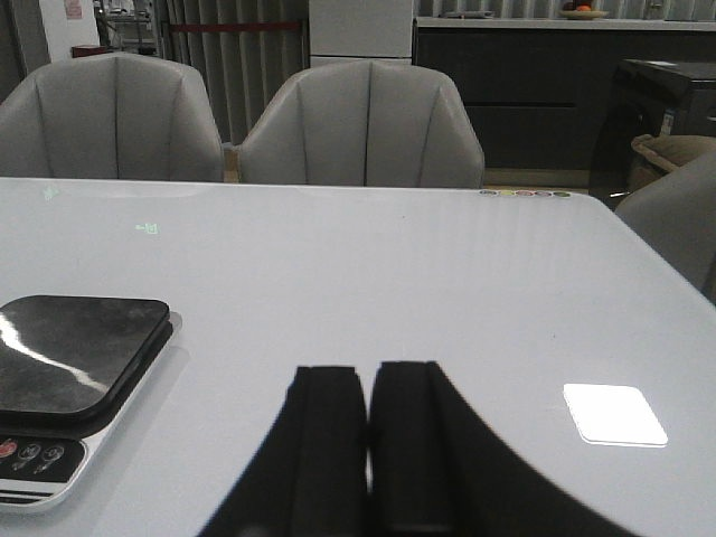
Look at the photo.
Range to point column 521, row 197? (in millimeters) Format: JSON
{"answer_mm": 832}
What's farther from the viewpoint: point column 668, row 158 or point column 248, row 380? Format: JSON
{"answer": "point column 668, row 158"}
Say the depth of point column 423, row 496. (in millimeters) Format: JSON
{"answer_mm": 83}
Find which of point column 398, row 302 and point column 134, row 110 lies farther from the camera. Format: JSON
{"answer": "point column 134, row 110"}
